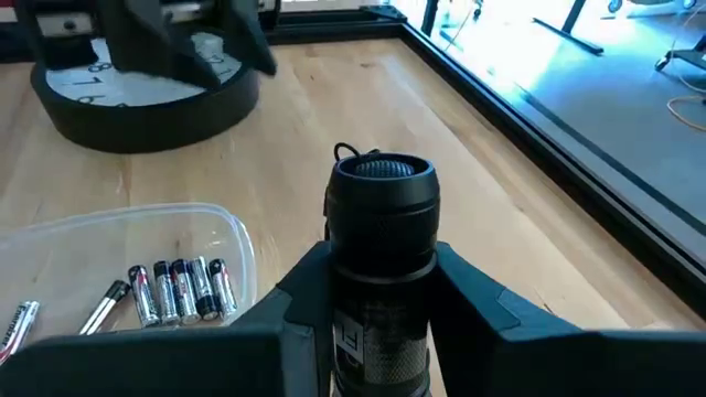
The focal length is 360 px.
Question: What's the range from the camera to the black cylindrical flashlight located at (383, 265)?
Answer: approximately 0.08 m

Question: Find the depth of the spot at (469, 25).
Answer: approximately 3.00 m

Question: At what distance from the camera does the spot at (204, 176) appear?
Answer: approximately 0.30 m

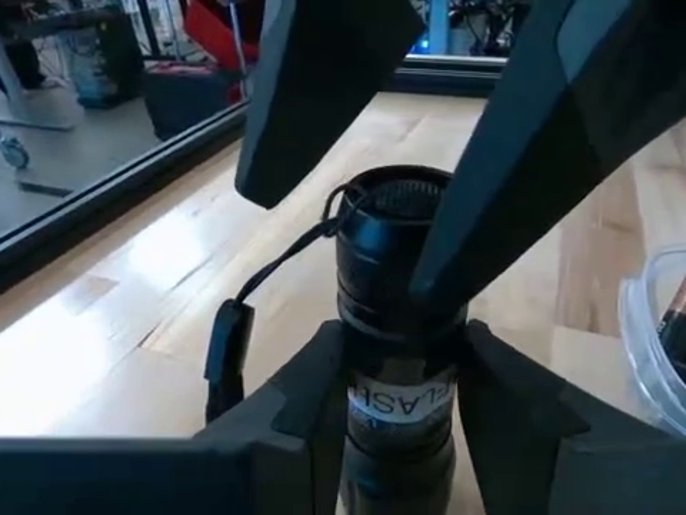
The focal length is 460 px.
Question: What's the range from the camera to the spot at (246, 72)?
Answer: approximately 2.49 m

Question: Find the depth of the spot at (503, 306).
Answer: approximately 0.22 m

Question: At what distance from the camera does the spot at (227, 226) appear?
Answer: approximately 0.30 m

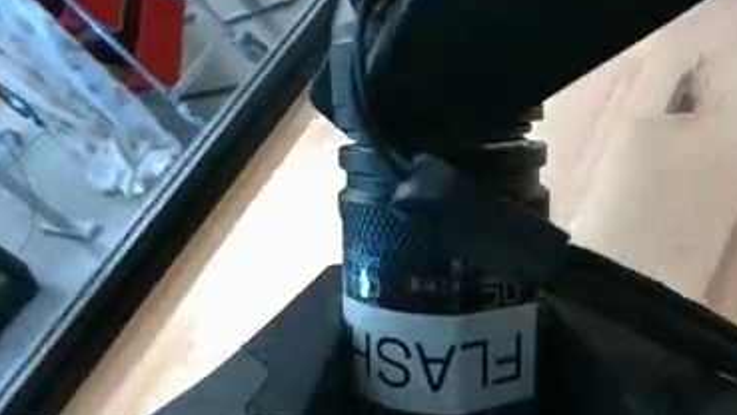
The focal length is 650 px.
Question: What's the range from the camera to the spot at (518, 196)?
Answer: approximately 0.08 m

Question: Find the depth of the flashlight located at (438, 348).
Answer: approximately 0.08 m

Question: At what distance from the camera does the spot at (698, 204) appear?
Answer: approximately 0.16 m

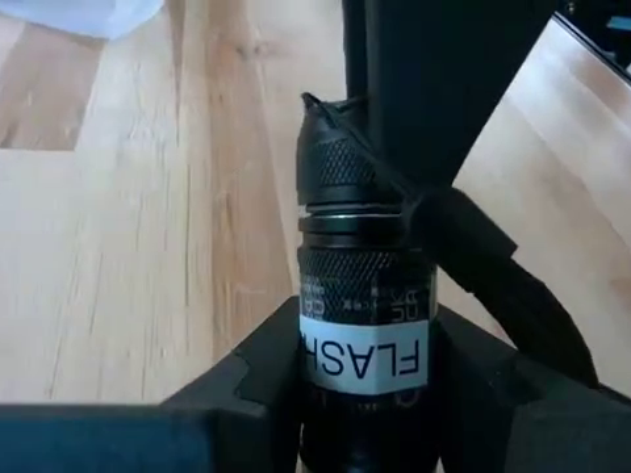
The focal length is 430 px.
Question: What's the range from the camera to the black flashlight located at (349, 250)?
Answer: approximately 0.07 m

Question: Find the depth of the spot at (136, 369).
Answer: approximately 0.13 m

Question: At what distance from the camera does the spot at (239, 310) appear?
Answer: approximately 0.15 m

